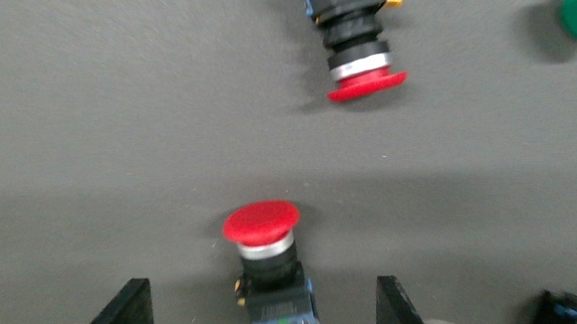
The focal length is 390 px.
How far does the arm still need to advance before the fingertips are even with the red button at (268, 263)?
That'd be 1.0 inches.
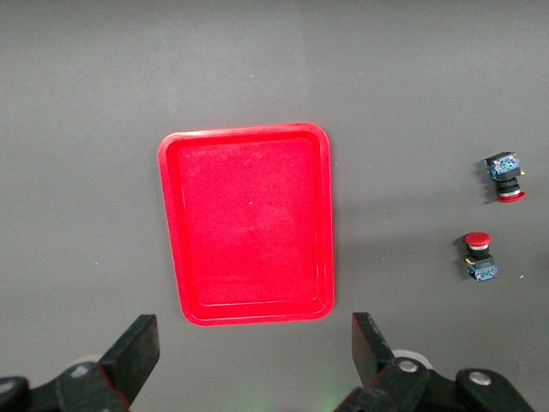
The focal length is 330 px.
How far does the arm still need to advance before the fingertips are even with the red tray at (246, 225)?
That'd be 15.8 inches.
